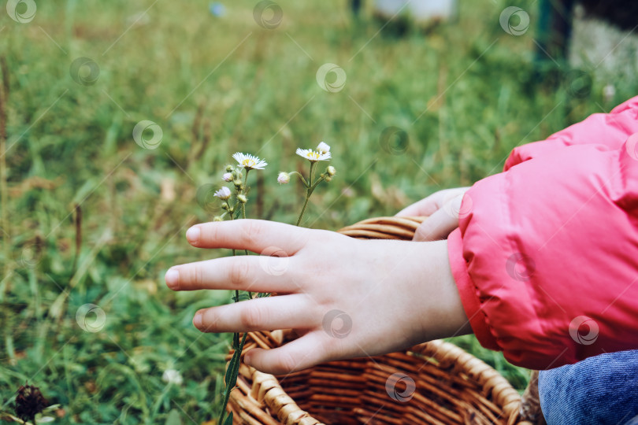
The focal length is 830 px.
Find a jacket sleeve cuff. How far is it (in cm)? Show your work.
Pixel: (469, 292)
Edges: (450, 234), (490, 349)
Apparent size = √((490 − 450)² + (349 − 234)²) = 122 px
Real size ≈ 5.2 cm
Depth = focal length × real size ÷ apparent size = 830 × 5.2 ÷ 122 = 35.4 cm
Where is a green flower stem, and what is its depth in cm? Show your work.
Pixel: (237, 298)
Edges: (224, 408), (226, 201)
Apparent size = √((226 − 224)² + (408 − 201)²) = 207 px
Real size ≈ 9.5 cm
Depth = focal length × real size ÷ apparent size = 830 × 9.5 ÷ 207 = 38.1 cm
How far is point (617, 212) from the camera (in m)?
0.341
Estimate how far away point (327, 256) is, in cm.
36.5
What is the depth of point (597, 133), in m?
0.422
